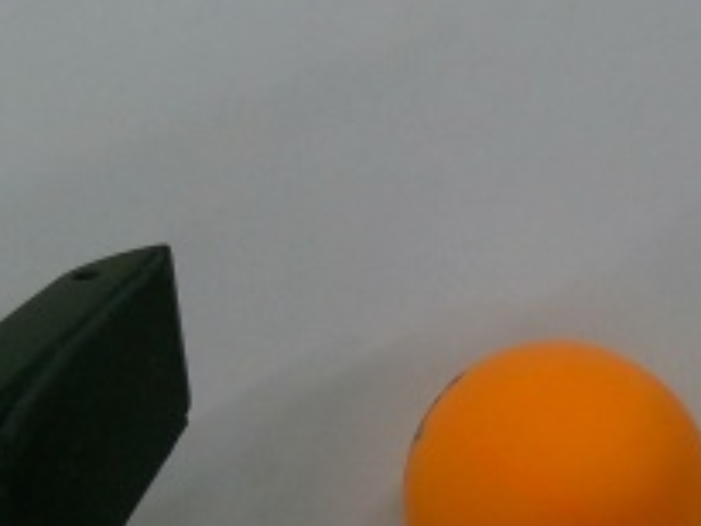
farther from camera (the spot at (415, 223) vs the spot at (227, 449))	spot at (415, 223)
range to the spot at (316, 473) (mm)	117
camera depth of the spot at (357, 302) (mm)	133
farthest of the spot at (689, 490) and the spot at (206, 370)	spot at (206, 370)
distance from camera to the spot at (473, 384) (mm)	93
